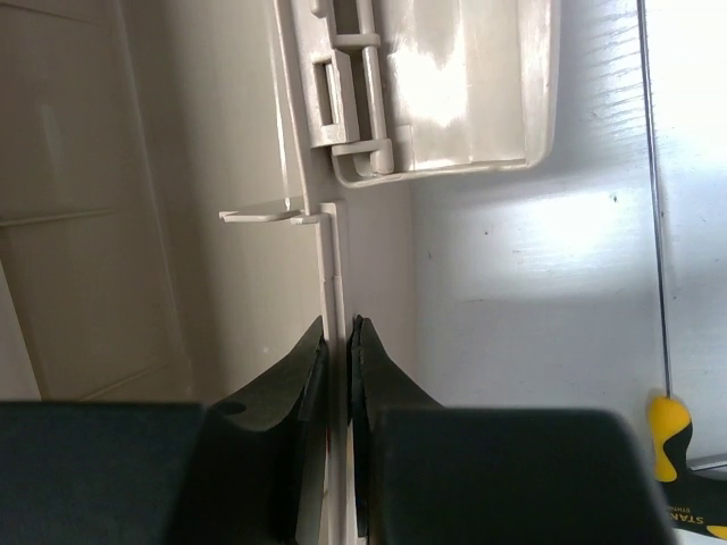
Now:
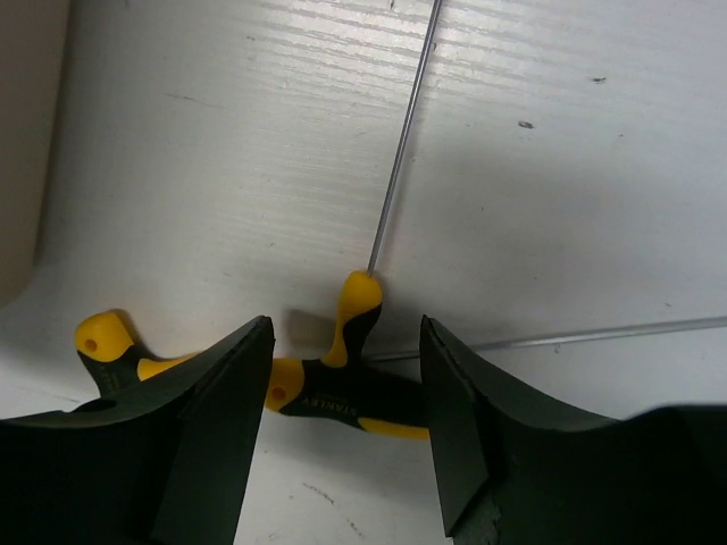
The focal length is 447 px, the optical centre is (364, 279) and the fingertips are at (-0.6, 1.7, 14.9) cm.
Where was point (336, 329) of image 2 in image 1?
[656, 448]
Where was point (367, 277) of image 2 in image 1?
[670, 401]
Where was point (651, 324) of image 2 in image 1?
out of view
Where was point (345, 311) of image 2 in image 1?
[660, 433]
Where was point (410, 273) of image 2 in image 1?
[706, 388]
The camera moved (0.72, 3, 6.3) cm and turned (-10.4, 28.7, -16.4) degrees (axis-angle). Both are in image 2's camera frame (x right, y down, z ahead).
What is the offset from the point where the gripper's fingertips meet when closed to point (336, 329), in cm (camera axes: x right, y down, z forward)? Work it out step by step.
Match in image 1: (656, 448)
Lens distortion: too large to triangulate
Estimated depth ≈ 14.8 cm
Right of the camera = (x − centre x) × depth / focal length = (336 − 364) × 14.8 / 447 = -0.9 cm
Down from the camera = (y − centre y) × depth / focal length = (329 − 279) × 14.8 / 447 = 1.7 cm
From the fingertips = (right, down, depth) − fingertips = (-0.9, 1.7, 14.8) − (-0.6, 1.7, 14.9) = (-0.3, 0.0, -0.1) cm
If I closed now, would that point be between the fingertips? yes
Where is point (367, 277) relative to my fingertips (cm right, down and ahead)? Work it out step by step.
Match in image 1: (670, 401)
Lens distortion: small
With the camera's turn undone = (670, 401) rotated by (10.4, -28.7, 16.4) degrees = (380, 341)
Disparity in y = 341 − 277 = 64 px
Pixels from centre = 341 − 279 = 62 px
Depth = (focal length × move down − pixels from centre × move ahead) / disparity = (447 × 3 − 62 × 6.3) / 64 = (1341 − 390.6) / 64 = 950.4 / 64 = 14.8 cm
Right of the camera = (x − centre x) × depth / focal length = (367 − 364) × 14.8 / 447 = 0.1 cm
Down from the camera = (y − centre y) × depth / focal length = (277 − 279) × 14.8 / 447 = -0.1 cm
From the fingertips = (right, down, depth) − fingertips = (0.1, -0.1, 14.8) − (-0.6, 1.7, 14.9) = (0.7, -1.8, -0.1) cm
If I closed now, would that point be between the fingertips? maybe
